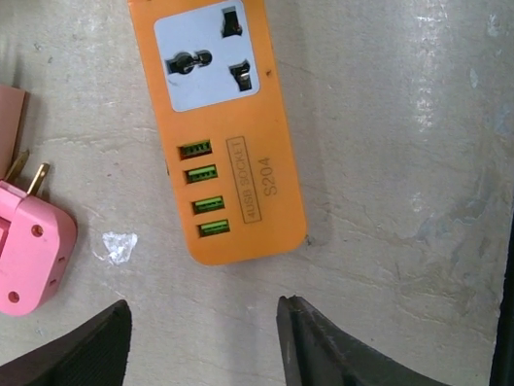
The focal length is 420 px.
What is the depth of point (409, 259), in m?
0.190
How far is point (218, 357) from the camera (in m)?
0.209
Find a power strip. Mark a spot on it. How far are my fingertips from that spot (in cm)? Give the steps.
Where the fingertips would meet: at (211, 305), depth ≈ 14.8 cm
Power strip: at (205, 46), depth ≈ 15.2 cm
Ahead = object depth - fingertip depth = 15.2 - 14.8 = 0.4 cm
Right of the fingertips ≈ -0.2 cm
Down from the fingertips ≈ -9.4 cm
Straight-line distance = sqrt(ahead^2 + right^2 + down^2) = sqrt(0.4^2 + (-0.2)^2 + (-9.4)^2) = 9.4 cm
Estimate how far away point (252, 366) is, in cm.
20.8
